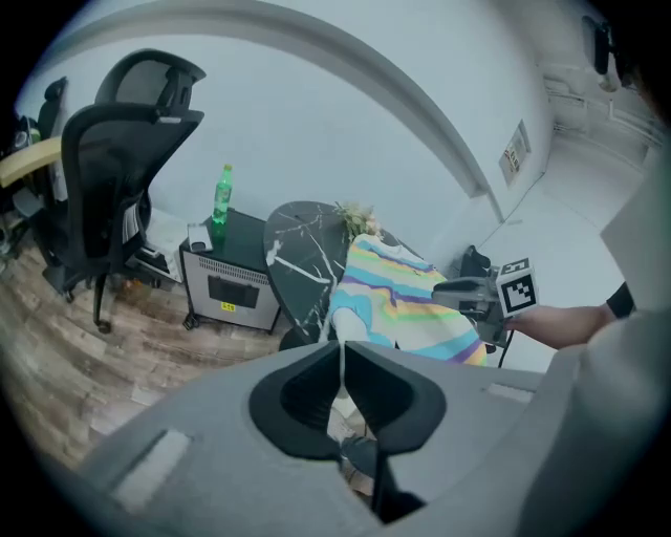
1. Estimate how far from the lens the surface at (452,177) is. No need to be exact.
about 102 cm
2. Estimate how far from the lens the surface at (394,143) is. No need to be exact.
about 80 cm
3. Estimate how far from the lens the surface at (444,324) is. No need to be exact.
about 35 cm
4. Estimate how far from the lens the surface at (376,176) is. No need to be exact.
about 92 cm
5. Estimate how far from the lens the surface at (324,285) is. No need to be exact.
about 26 cm
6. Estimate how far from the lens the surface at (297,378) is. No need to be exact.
about 6 cm
